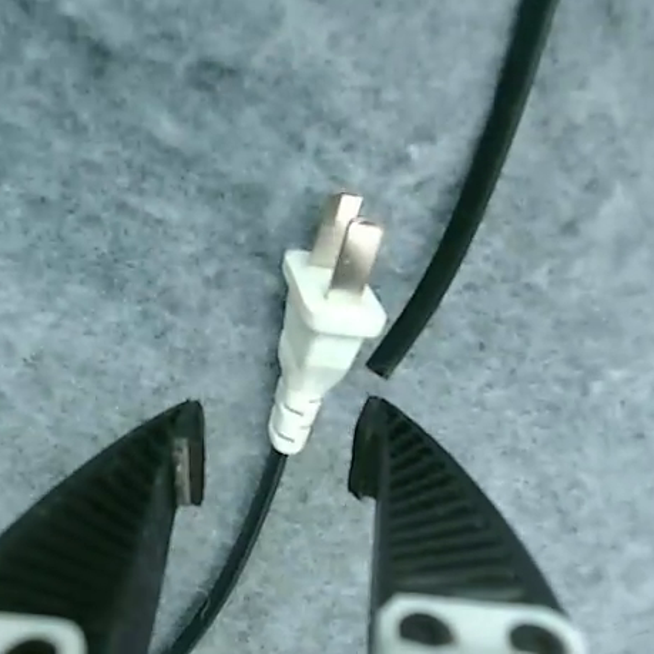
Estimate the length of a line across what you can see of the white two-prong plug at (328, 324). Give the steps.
Real size ≈ 2.2 cm
Opposite edges: (283, 321), (383, 329)
Size in pixels = √((383 − 283)² + (329 − 321)²) = 100 px
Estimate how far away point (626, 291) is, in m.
0.142
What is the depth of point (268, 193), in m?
0.136
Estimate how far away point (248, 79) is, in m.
0.130
